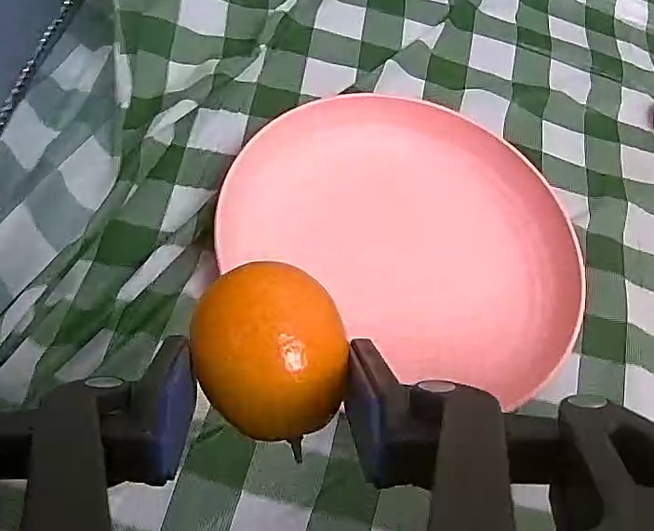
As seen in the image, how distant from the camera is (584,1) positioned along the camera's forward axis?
1.709ft

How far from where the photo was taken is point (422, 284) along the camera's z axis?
0.36 m

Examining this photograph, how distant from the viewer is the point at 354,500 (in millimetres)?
307

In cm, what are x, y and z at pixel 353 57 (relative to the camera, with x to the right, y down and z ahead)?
(1.8, -13.7, 44.4)

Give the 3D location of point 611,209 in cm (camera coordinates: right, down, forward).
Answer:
(18.5, -3.2, 42.1)

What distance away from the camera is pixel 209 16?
0.43m

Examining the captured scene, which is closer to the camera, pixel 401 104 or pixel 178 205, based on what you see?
pixel 178 205

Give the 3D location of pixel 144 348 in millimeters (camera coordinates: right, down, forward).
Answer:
(-85, 40, 316)

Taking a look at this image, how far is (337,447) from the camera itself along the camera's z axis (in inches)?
12.44

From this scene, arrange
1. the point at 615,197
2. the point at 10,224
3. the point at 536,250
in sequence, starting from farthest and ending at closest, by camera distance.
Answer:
the point at 615,197 → the point at 536,250 → the point at 10,224

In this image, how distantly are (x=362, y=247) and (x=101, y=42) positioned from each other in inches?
7.64

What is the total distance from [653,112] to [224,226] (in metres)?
0.35

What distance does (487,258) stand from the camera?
378mm

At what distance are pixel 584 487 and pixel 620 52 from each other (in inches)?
19.92

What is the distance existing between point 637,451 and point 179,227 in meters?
0.28

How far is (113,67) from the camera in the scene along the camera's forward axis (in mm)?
354

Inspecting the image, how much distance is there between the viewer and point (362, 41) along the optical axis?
45.2cm

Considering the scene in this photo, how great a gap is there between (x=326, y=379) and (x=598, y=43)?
0.47m

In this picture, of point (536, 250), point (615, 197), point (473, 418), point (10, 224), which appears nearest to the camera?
point (473, 418)

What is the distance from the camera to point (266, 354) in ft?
0.43

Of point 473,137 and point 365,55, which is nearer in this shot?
point 473,137

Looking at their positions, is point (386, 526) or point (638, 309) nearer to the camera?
point (386, 526)

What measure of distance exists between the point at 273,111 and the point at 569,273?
19.8cm
